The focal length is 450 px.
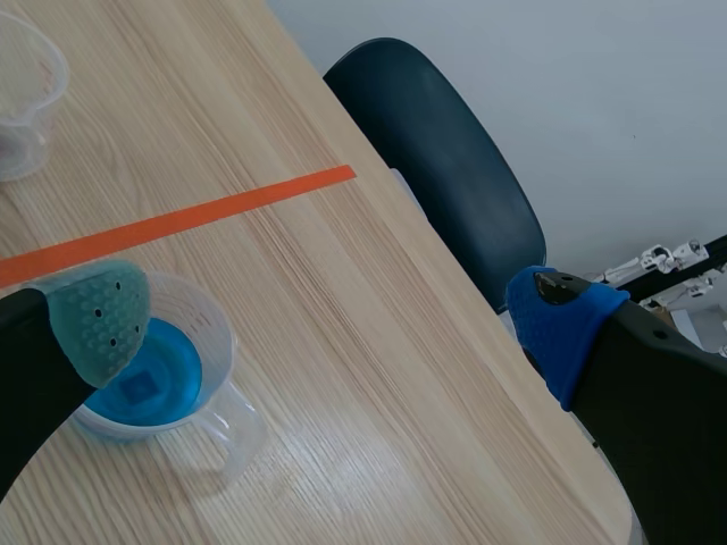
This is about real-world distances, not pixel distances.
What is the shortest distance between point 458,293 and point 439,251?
6.0 centimetres

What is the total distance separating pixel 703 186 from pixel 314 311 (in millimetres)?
1529

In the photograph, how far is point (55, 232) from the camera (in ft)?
1.077

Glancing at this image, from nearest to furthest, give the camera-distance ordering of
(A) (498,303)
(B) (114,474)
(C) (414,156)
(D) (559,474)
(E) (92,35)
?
(B) (114,474), (E) (92,35), (D) (559,474), (A) (498,303), (C) (414,156)

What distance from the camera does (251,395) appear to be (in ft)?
1.165

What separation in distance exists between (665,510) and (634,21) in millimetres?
1309

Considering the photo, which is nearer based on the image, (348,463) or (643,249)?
(348,463)

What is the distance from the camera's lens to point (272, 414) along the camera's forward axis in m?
0.357

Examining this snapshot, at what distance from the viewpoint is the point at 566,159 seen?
1.416m

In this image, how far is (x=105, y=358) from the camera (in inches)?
3.62

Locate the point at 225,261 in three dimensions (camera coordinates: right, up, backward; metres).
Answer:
(-0.129, 0.008, -0.397)

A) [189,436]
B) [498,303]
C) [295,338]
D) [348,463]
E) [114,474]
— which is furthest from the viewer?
[498,303]

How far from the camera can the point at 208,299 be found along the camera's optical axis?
0.279 metres

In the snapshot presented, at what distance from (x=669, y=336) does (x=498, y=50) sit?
49.93 inches

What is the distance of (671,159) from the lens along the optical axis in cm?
135.6

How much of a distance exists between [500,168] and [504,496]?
41.9 centimetres

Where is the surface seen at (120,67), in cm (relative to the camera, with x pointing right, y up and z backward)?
(-24.5, 19.9, -43.1)

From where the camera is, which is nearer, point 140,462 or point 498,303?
point 140,462

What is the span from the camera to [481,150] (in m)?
0.631

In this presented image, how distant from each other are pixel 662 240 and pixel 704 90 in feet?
2.009

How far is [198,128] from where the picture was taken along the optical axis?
449 millimetres

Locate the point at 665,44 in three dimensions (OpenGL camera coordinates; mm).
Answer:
(731, 560, -1087)

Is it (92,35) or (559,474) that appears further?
(559,474)
